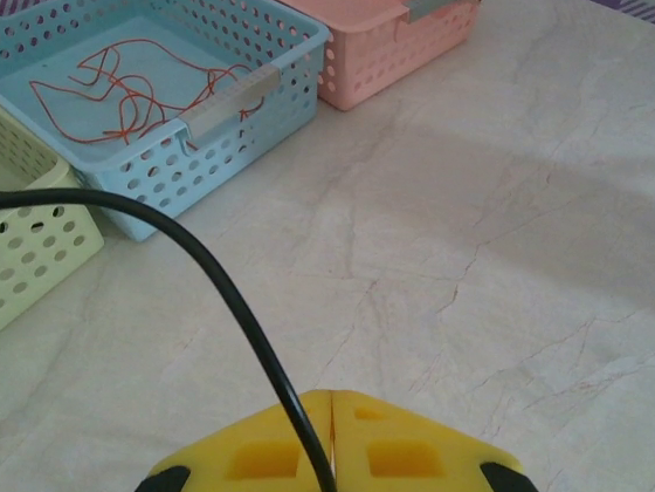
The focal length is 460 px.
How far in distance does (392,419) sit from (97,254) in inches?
11.86

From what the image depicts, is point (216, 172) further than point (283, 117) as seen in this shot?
No

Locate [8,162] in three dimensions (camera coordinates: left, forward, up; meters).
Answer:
(0.246, 0.352, 0.065)

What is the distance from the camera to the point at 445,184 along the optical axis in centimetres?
36.2

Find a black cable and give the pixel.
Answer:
(201,258)

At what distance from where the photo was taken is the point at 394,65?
16.29 inches

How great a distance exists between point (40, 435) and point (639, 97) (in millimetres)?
544

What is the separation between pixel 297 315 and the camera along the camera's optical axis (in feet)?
0.969

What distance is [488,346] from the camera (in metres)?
0.282

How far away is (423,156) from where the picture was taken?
380mm

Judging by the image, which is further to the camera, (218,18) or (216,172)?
(218,18)

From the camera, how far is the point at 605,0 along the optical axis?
1.942 ft

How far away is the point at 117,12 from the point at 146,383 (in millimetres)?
413

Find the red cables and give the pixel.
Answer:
[137,82]

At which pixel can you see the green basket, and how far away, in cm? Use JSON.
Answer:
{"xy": [14, 258], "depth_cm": 26.6}

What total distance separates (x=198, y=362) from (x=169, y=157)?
133 millimetres

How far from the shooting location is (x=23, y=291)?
284 millimetres

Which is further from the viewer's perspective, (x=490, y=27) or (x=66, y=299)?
(x=490, y=27)

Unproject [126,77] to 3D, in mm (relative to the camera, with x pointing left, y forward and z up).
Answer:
(194, 439, 162)

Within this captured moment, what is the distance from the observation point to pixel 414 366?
27.5 cm
